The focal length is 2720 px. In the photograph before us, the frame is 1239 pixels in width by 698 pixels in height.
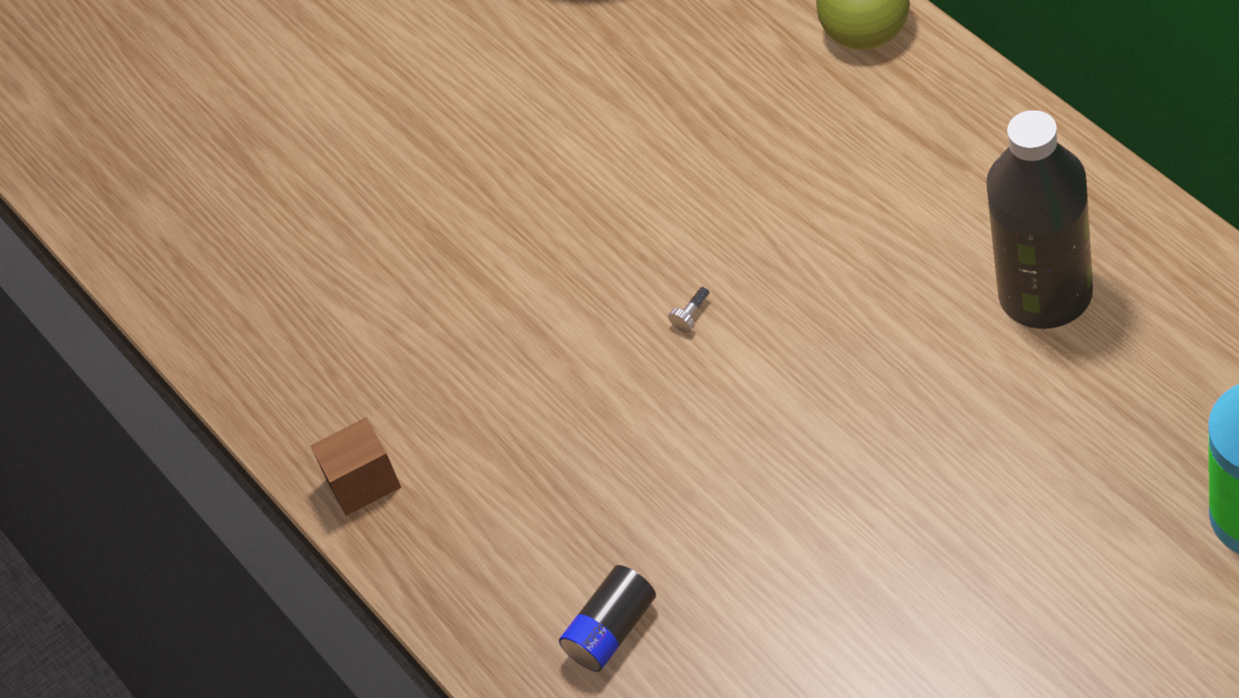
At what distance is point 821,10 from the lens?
6.399 ft

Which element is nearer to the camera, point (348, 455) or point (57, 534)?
point (348, 455)

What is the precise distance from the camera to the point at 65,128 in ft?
6.803

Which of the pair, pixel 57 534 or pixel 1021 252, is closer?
pixel 1021 252

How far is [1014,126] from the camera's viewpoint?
1.694 meters

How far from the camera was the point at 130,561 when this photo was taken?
154.0cm

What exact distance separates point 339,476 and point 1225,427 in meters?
0.571

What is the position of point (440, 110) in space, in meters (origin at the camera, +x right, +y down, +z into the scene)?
(-0.133, -0.177, 2.017)

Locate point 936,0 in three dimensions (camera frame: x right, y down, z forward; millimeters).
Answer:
(319, -350, 2734)

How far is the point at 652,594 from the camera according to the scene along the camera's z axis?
171.4 cm

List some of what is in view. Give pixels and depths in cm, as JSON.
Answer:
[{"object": "bottle", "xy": [1040, 226], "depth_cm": 171.8}, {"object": "bolt", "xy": [686, 314], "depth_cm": 184.2}]

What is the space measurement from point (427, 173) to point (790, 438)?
1.210 ft

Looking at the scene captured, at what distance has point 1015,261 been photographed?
1.756m

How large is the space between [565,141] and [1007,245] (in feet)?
1.241

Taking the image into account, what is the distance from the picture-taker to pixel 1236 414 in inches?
63.04

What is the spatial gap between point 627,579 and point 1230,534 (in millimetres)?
373

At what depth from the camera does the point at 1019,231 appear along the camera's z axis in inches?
68.00

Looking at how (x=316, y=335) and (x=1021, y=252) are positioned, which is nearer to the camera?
(x=1021, y=252)
